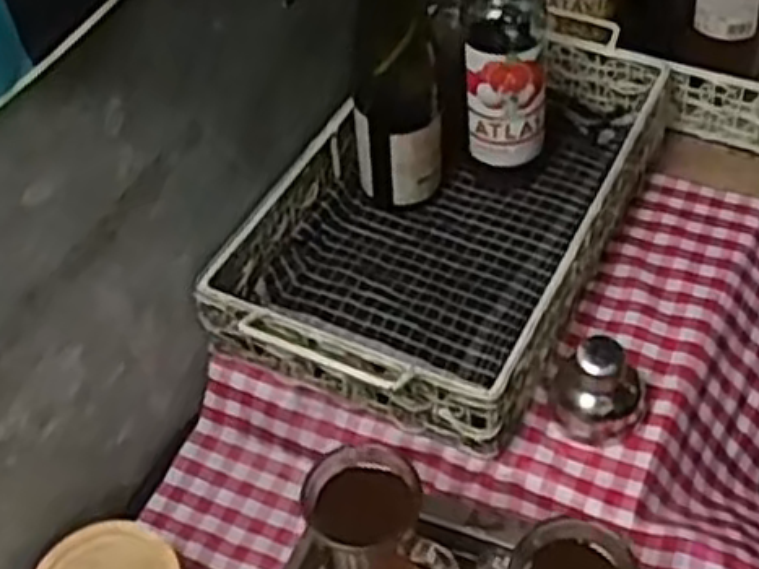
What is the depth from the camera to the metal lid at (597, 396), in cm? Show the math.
Edge pixels: (578, 344), (630, 430)
True size parallel to the image plane ≈ 7.3 cm
Size in pixels = √((630 − 578)² + (430 − 344)²) = 100 px
Focal length ≈ 1060 px
Distance from the camera = focal length × true size / size in pixels = 1060 × 7.3 / 100 = 77.4 cm
